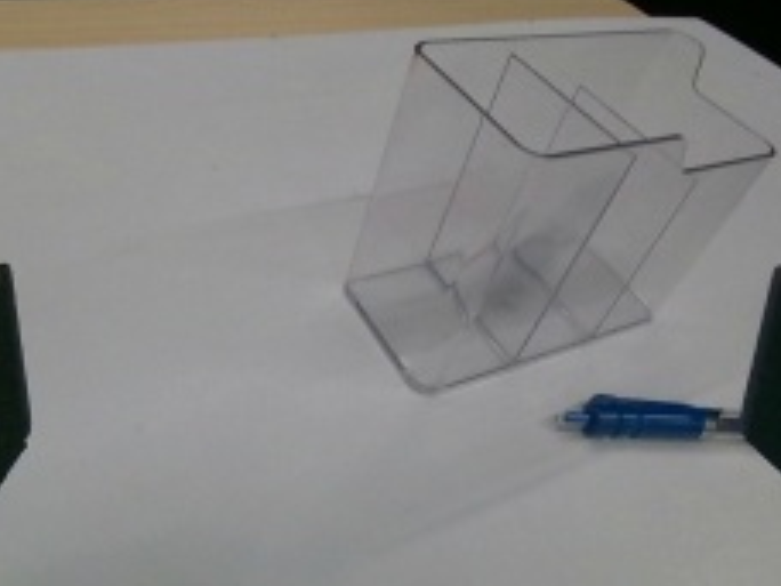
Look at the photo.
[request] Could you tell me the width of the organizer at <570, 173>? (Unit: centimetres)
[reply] About 14.4 cm
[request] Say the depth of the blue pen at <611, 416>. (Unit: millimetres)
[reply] About 256 mm
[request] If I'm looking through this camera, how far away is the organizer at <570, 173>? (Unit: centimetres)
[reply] About 19.9 cm
